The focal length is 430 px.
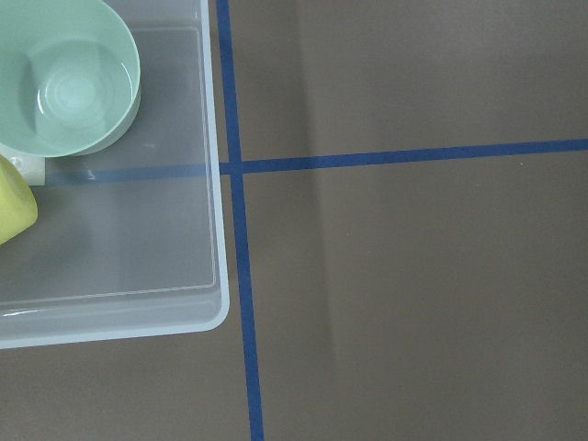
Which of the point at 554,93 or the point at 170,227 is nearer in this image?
the point at 170,227

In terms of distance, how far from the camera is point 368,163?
0.353 metres

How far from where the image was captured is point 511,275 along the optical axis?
35.8 centimetres

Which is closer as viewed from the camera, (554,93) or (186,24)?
(186,24)

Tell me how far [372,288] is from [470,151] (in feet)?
0.470

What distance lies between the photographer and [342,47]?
357 mm

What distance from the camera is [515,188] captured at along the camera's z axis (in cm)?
36.3

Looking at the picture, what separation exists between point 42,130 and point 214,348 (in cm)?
21.4

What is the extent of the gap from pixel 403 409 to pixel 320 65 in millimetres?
288

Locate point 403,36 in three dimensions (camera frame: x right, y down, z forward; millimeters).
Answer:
(93, -159, 363)

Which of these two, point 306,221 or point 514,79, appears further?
point 514,79

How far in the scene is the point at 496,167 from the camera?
0.363 metres

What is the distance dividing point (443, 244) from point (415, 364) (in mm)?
100

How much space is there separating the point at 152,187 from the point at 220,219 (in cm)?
11.8

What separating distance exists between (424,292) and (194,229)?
0.193m

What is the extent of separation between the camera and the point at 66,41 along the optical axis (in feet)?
1.096

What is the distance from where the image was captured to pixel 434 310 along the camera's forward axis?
13.77 inches

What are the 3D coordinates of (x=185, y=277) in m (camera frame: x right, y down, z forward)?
(-0.085, 0.043, 0.332)

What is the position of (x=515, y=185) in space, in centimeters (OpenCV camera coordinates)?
(18.8, -3.2, 36.3)

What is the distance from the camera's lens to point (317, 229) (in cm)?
34.5

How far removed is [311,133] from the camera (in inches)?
13.77
